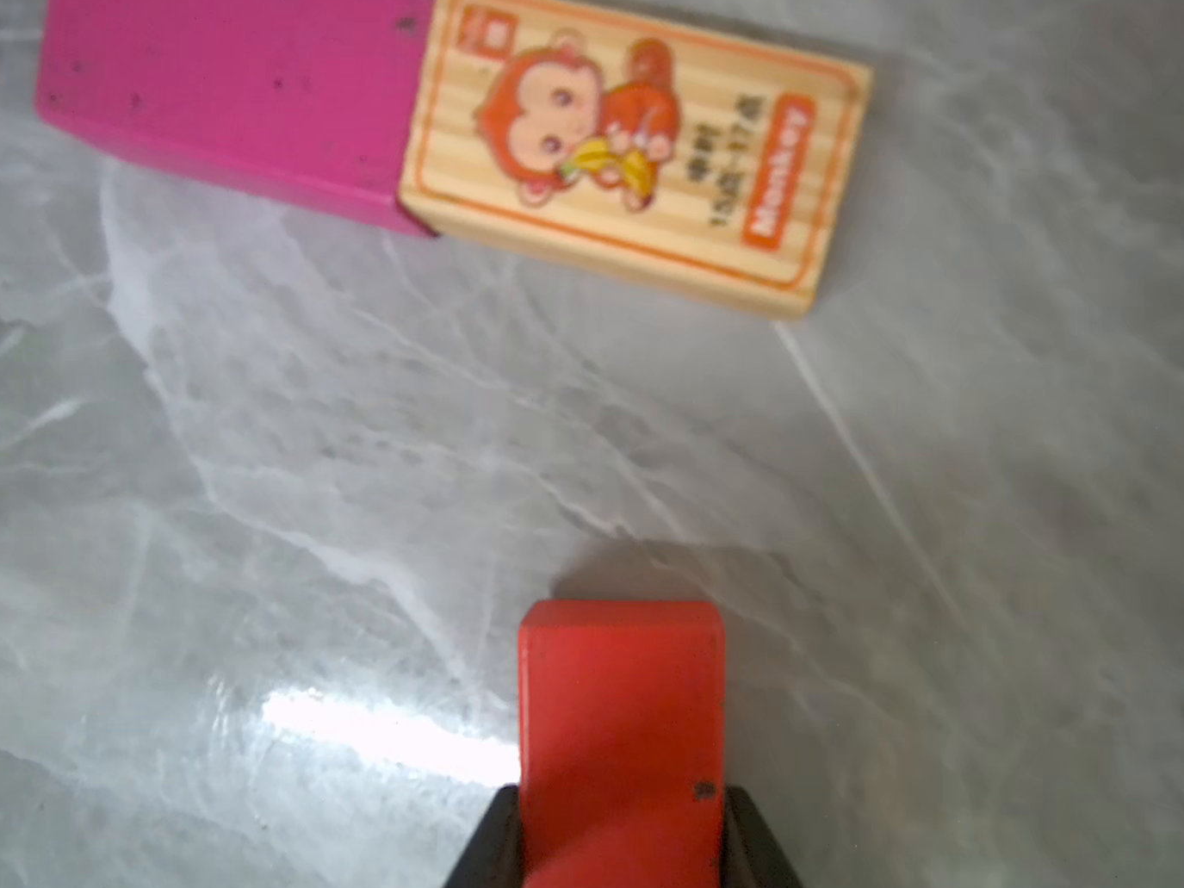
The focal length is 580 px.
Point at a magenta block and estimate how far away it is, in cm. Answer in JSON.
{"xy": [242, 81], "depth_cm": 8.4}
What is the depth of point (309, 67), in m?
0.083
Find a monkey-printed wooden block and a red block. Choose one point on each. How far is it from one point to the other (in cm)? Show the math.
Monkey-printed wooden block: pixel (632, 145), depth ≈ 7.9 cm
Red block: pixel (621, 667), depth ≈ 8.3 cm
Gap across the image ≈ 6.7 cm
Depth gap = 8.3 - 7.9 = 0.4 cm
Distance = sqrt(gap across the image^2 + depth gap^2) = sqrt(6.7^2 + 0.4^2) = 6.7 cm
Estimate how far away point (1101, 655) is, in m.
0.090
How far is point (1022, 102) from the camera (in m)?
0.086
